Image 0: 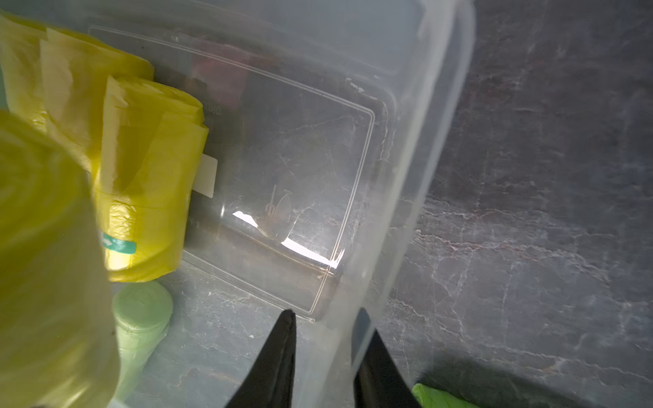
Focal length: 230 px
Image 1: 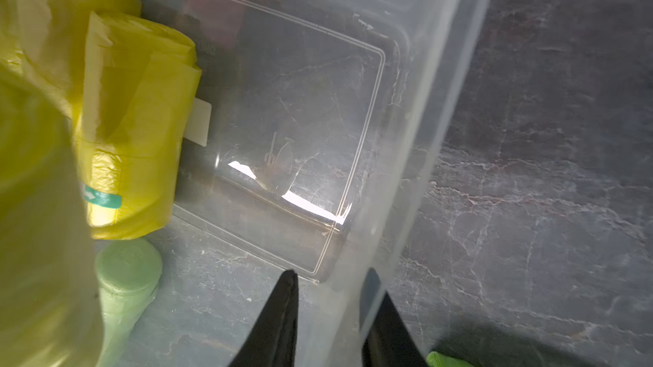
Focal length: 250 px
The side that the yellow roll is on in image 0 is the left.
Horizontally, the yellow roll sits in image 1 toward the left.
